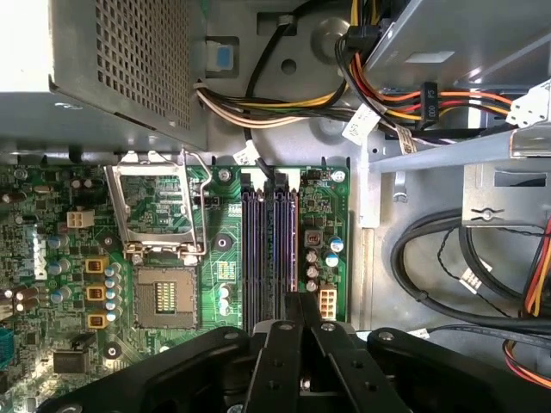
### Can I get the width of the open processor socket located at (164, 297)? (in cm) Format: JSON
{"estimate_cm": 3.8}

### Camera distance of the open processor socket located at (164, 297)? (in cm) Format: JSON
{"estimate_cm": 22.3}

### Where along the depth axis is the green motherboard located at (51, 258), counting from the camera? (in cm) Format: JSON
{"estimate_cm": 22.1}

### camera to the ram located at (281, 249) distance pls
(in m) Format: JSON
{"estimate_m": 0.213}

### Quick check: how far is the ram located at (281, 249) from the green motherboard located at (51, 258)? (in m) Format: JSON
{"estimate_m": 0.152}

